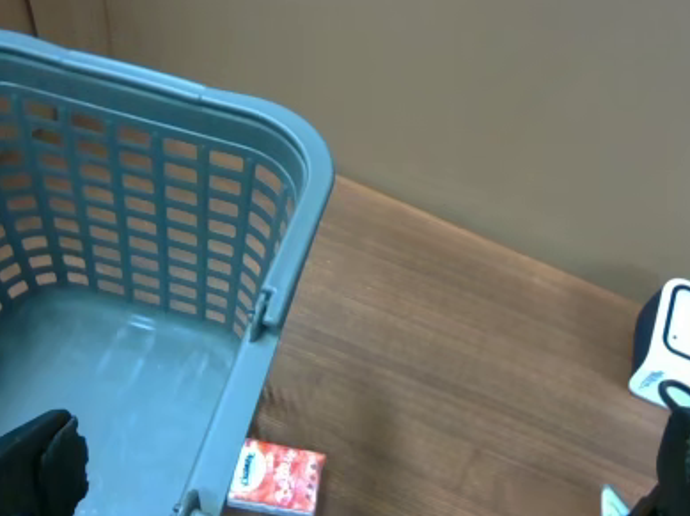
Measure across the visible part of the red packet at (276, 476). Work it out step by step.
Actual span: about 5.3 cm
Opposite edges: (269, 513), (283, 446)
Span in the image = sqrt((283 - 269)^2 + (513 - 446)^2) = 68 px
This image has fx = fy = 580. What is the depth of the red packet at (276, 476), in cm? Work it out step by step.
Distance from the camera = focal length * actual span / span in the image = 580 * 5.3 / 68 = 45.2 cm
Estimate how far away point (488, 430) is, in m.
0.575
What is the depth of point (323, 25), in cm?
65.9
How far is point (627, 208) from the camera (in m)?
0.667
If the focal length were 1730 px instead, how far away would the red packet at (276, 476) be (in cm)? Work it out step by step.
Distance from the camera = focal length * actual span / span in the image = 1730 * 5.3 / 68 = 134.8 cm
